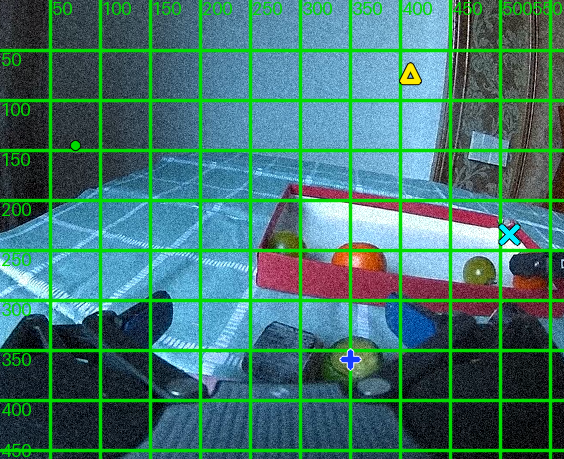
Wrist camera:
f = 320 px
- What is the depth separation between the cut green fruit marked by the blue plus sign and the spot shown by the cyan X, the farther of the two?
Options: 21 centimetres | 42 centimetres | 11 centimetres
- 21 centimetres
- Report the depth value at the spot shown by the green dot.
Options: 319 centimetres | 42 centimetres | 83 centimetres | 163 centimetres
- 83 centimetres
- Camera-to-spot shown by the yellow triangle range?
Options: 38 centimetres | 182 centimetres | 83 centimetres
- 83 centimetres
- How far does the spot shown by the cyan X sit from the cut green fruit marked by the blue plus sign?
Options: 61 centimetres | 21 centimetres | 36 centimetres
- 36 centimetres
